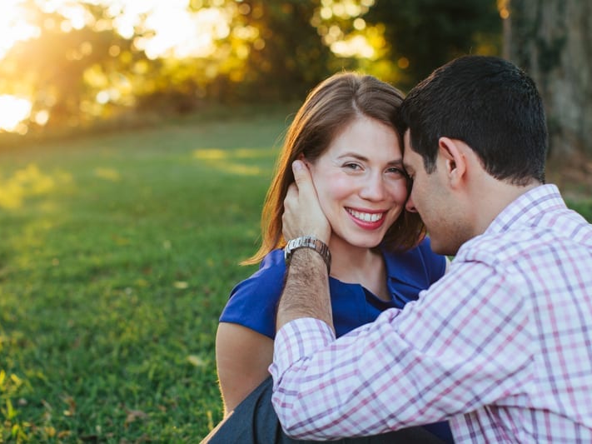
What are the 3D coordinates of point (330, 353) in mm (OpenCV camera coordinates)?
(104, 392, 1939)

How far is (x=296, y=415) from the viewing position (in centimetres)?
192

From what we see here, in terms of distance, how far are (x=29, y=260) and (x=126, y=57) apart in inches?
729

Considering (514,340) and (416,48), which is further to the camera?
(416,48)

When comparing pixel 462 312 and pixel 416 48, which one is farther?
pixel 416 48

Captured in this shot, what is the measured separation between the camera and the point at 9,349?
472 cm

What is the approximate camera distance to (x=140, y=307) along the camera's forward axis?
5.33 metres

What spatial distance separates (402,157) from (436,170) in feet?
1.62

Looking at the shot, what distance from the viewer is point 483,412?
6.13 ft

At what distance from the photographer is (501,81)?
2148 mm

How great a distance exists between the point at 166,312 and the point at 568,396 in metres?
3.98

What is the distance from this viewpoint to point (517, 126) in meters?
2.11

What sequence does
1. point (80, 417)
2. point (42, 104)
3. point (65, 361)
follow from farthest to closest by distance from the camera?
point (42, 104), point (65, 361), point (80, 417)

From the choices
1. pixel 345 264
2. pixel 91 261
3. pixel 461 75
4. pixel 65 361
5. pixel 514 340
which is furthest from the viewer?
pixel 91 261

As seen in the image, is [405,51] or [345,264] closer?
[345,264]

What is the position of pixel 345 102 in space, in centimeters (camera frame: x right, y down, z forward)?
(22, -53, 287)

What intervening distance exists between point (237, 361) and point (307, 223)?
637 millimetres

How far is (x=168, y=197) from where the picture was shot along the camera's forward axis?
1129cm

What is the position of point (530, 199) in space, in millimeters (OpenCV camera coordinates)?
(724, -69, 2018)

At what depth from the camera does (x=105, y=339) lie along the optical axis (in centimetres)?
474

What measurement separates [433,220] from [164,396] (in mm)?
2327

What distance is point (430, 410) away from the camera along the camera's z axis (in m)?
1.80

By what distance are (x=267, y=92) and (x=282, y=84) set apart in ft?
2.84
